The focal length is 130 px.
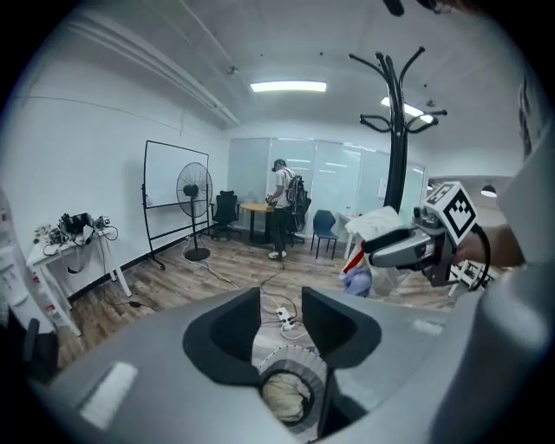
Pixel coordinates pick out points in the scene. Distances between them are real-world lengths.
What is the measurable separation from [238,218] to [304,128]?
2644 mm

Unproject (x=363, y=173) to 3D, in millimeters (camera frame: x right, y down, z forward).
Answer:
(1977, -1215, 2658)

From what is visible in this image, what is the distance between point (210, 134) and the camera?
2.47m

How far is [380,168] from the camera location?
2537 mm

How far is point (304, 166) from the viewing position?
9.419ft

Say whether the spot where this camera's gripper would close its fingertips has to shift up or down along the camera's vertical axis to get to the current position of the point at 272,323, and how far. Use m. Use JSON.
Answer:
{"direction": "down", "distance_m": 0.822}

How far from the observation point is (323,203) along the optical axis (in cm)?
299.9

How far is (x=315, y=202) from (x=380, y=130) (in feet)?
9.11

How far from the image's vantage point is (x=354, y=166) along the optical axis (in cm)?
267.0

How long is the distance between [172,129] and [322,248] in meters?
3.66

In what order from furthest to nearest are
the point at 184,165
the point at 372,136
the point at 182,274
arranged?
1. the point at 372,136
2. the point at 184,165
3. the point at 182,274

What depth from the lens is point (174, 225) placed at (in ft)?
6.75

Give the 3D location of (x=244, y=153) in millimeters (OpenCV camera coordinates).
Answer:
(-878, -1801, 2995)

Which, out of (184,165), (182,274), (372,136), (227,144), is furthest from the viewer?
(227,144)

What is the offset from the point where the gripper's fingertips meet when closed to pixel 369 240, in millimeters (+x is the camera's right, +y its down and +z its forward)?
(173, -21, 123)

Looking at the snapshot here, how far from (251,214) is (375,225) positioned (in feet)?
8.30

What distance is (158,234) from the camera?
1.72 m

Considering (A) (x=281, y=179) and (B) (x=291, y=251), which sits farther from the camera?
(B) (x=291, y=251)

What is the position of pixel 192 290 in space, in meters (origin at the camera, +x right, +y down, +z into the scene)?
(-0.969, 0.737, 1.194)

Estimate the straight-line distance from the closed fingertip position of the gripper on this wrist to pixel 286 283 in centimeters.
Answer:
160.1

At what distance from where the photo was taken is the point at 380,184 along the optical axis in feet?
8.60

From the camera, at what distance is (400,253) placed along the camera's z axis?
0.15m

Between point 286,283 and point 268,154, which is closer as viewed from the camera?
point 286,283

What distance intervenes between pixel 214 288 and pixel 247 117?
3730mm

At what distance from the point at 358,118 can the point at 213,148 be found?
138.85 inches

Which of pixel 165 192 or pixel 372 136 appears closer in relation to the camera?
pixel 165 192

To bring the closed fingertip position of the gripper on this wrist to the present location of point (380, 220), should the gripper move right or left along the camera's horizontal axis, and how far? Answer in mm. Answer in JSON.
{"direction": "right", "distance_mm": 267}
